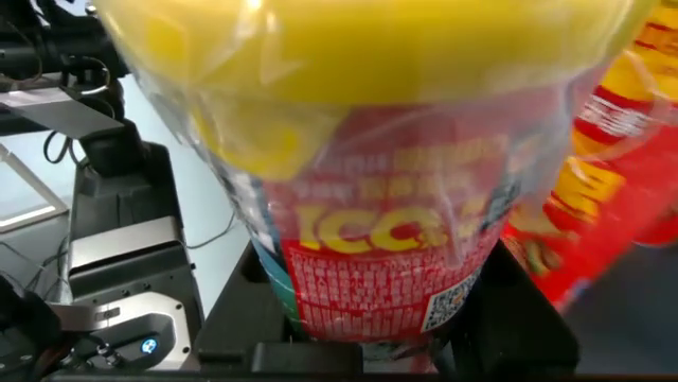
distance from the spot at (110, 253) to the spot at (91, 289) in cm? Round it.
5 cm.

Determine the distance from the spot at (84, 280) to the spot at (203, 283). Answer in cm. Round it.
64 cm.

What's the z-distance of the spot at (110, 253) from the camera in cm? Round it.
49 cm.

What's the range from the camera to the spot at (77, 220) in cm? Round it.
53 cm.

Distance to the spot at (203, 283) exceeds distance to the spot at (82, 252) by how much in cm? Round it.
60 cm.

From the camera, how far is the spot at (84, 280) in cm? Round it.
48 cm.

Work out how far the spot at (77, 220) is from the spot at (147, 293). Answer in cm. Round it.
18 cm.

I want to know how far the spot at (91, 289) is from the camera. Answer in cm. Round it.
48 cm.

